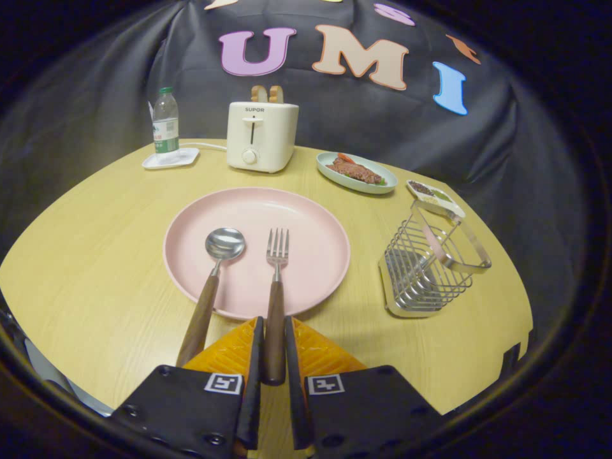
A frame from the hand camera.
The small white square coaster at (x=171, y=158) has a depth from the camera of 0.38 m.
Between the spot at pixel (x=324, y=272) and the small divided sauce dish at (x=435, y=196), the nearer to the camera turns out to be the spot at pixel (x=324, y=272).
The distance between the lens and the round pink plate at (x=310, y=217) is 0.28 m.
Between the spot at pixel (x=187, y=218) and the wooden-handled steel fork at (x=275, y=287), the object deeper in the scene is the spot at pixel (x=187, y=218).
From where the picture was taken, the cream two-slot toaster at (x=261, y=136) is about 0.33 m away.
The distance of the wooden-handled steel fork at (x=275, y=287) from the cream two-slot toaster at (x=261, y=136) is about 0.30 m.
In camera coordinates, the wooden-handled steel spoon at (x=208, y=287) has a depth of 0.14 m.
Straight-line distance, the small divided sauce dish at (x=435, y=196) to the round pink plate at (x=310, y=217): 0.42 m.
